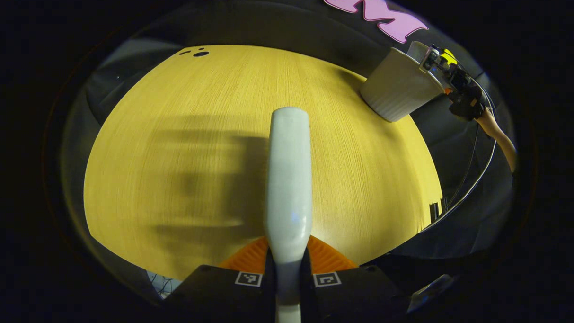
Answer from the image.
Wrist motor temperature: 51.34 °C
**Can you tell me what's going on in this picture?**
A gripper with orange fingers holds a long, smooth white object over a yellowish wooden table, with a pale container and someone's arm off to the right.

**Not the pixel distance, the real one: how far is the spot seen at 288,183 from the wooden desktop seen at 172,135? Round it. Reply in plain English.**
Straight-line distance, the spot seen at 288,183 to the wooden desktop seen at 172,135: 21 cm.

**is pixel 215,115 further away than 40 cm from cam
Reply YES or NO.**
NO

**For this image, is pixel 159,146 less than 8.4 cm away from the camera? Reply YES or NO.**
NO

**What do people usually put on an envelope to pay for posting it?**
A postage stamp

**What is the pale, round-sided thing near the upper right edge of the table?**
It looks like a light-coloured bin or bucket.

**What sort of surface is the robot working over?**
It is working over a yellowish wood-grain tabletop.

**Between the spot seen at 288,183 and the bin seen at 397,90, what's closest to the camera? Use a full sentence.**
Weighing the spot seen at 288,183 against the bin seen at 397,90 for camera distance, the nearer is the spot seen at 288,183.

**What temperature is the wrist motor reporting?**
The wrist motor is reporting 51.34 °C.

